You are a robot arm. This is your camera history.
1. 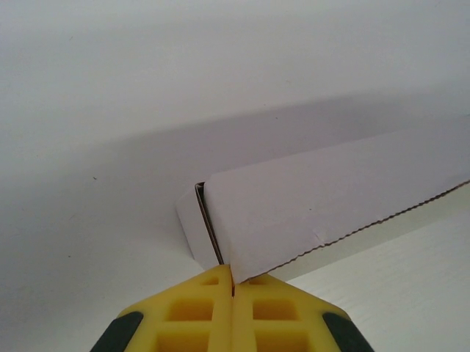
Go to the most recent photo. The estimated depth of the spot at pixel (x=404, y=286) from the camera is 21.8 centimetres.
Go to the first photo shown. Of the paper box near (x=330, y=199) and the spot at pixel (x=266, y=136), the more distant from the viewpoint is the spot at pixel (x=266, y=136).
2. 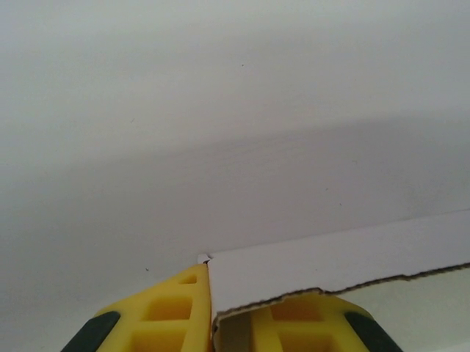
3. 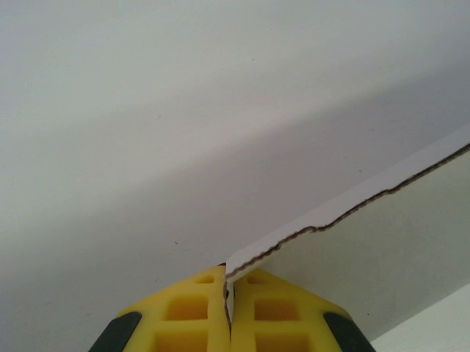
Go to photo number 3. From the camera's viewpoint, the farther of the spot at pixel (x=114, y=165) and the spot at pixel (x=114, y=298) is the spot at pixel (x=114, y=165).
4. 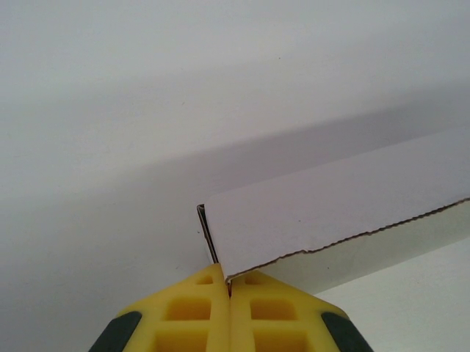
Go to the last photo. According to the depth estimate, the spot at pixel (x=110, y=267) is 17.9 centimetres from the camera.
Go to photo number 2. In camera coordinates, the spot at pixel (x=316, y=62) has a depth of 22.6 centimetres.
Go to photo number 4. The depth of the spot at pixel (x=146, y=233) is 18.7 centimetres.
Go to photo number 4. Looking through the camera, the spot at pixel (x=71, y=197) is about 19.1 centimetres away.
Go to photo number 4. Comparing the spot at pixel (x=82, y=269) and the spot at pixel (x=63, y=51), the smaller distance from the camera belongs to the spot at pixel (x=82, y=269).
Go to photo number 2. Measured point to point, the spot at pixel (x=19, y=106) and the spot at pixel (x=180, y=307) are 19.4 centimetres apart.
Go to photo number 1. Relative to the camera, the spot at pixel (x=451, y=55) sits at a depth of 27.8 centimetres.
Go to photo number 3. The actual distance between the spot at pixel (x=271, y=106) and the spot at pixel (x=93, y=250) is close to 16.1 centimetres.
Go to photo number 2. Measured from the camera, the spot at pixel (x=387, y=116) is 22.1 centimetres away.
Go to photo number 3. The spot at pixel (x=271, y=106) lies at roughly 21.5 centimetres from the camera.
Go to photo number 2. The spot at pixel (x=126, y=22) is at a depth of 21.5 centimetres.
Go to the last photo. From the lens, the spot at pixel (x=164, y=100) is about 22.0 centimetres away.
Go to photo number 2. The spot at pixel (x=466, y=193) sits 21.4 centimetres from the camera.
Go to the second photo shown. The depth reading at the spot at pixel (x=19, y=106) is 19.2 centimetres.
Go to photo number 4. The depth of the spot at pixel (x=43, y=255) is 17.9 centimetres.
